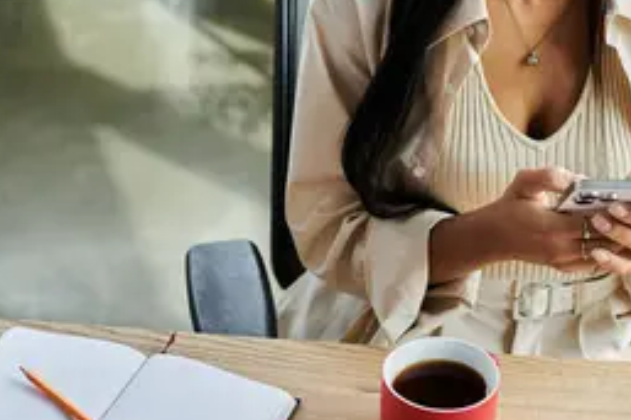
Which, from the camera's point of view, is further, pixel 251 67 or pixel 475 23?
pixel 251 67

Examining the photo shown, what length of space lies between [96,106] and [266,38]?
0.52 meters

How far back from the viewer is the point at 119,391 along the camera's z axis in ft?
3.95

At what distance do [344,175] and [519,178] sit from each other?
0.69 ft

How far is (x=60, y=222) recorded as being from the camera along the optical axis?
287 centimetres

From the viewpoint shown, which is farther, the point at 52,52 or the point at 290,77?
the point at 52,52

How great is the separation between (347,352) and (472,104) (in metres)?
0.32

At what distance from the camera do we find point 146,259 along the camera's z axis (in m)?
2.76

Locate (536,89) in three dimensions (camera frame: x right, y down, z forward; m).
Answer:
(0.23, -0.13, 1.49)

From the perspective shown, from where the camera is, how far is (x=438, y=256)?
1.41 m

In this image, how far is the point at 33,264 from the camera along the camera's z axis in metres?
2.74

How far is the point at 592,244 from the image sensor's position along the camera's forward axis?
52.4 inches

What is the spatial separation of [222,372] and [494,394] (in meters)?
0.26

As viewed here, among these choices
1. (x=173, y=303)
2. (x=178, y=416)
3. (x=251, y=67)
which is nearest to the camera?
(x=178, y=416)

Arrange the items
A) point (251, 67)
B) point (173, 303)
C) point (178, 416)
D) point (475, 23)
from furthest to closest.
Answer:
point (251, 67) → point (173, 303) → point (475, 23) → point (178, 416)

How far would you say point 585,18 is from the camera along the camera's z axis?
1479 mm

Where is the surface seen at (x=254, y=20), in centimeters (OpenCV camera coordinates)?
(-16, -49, 366)

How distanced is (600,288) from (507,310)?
101 mm

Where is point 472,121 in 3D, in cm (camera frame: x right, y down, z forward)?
(16, -9, 145)

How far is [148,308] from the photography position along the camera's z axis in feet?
8.60

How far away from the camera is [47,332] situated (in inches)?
50.4

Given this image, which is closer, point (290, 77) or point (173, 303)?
point (290, 77)

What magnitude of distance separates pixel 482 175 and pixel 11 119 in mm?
1960
